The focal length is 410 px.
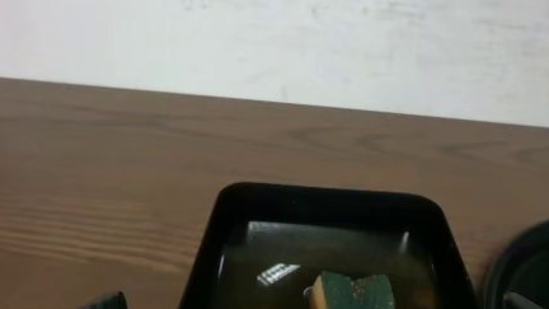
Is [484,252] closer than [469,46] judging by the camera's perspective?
Yes

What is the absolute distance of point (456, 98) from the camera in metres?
0.573

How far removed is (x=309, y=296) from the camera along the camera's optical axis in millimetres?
294

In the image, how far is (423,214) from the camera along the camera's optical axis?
338 mm

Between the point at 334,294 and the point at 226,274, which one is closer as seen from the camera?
the point at 334,294

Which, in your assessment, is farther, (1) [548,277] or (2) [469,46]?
(2) [469,46]

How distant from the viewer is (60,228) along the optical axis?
0.362m

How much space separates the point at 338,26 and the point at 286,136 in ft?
0.543

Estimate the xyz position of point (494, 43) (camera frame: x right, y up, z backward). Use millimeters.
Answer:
(295, 148, -530)

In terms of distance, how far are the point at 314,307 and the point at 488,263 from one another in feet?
0.558

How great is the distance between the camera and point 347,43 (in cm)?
55.7

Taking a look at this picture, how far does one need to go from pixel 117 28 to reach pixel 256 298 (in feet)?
1.488

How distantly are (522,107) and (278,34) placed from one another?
364mm

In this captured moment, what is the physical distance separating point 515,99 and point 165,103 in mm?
497

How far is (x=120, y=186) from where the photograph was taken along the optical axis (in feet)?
1.368

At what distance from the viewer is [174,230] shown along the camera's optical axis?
0.362 metres

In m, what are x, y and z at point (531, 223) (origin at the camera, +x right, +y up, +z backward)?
(0.253, -0.067, -0.381)

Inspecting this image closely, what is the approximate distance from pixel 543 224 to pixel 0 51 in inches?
28.65

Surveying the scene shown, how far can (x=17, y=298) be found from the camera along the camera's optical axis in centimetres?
29.7

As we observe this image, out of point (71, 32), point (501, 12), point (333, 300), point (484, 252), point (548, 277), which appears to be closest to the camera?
point (333, 300)

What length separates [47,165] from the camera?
446mm

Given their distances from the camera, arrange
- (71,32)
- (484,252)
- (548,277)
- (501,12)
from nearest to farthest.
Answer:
1. (548,277)
2. (484,252)
3. (501,12)
4. (71,32)

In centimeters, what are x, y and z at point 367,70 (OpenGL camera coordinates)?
(13.1, 11.7, -57.1)
